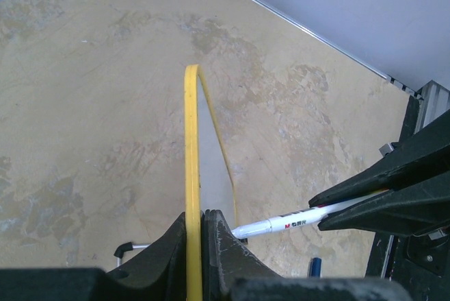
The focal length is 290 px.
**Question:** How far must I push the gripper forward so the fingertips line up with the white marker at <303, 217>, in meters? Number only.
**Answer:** 0.022

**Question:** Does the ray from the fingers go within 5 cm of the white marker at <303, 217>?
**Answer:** No

